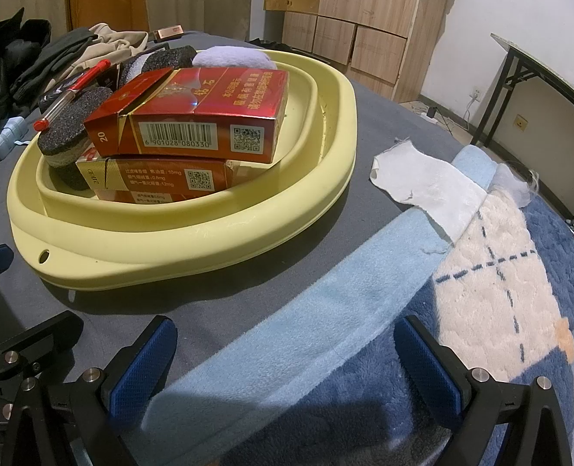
Q: From the camera, how far is the white cloth near column 424, row 182 (inches)? Reply in plain English.
A: It's 7.4 inches away.
Q: How much distance separates the camera from the surface at column 380, row 184 (inches)? Reply in plain English.
A: Estimated at 7.3 inches.
Q: What is the depth value of the blue checked blanket near column 498, row 293 (inches)? Reply in plain English.
A: I'd estimate 5.2 inches.
